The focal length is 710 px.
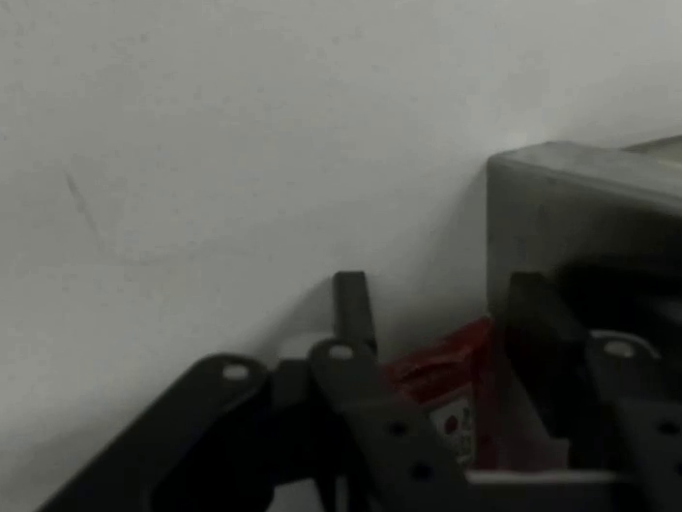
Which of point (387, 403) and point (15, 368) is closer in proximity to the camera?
point (387, 403)

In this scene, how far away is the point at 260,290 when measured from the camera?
0.525ft

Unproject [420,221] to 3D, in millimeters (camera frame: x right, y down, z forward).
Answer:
(19, -9, 176)

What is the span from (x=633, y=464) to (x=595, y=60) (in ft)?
0.412

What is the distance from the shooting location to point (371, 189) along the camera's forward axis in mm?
166

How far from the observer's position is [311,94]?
15.1cm

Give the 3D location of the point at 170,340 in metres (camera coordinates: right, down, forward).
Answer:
(-0.037, 0.018, 0.153)

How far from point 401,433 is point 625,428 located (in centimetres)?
3.1

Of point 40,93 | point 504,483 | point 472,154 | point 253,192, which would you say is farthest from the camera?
point 472,154

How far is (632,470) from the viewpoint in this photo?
9.3cm

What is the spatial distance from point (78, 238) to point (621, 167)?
0.378 ft

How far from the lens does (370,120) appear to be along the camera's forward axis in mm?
160

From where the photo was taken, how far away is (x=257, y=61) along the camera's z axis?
0.143 m

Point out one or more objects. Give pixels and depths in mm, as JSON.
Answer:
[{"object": "small red packet", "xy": [454, 390], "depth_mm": 180}, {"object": "gray napkin holder", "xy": [580, 201], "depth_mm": 153}]

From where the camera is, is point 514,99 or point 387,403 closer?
point 387,403

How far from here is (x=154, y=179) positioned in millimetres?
140

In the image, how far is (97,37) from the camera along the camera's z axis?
127 mm

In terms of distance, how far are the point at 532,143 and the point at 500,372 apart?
6.0 centimetres
